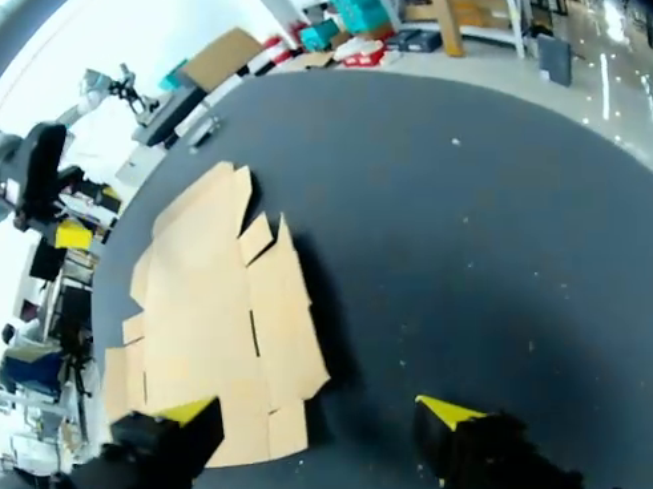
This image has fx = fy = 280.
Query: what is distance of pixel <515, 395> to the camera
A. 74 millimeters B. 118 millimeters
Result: B.
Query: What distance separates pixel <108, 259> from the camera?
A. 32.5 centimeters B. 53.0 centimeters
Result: B.
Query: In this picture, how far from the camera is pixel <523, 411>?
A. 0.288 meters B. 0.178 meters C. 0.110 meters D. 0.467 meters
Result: C.
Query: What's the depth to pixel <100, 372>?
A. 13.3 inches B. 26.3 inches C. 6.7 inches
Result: A.
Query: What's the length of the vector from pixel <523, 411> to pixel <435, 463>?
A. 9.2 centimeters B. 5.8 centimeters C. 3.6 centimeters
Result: A.
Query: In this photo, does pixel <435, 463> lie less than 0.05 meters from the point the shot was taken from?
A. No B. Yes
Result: A.
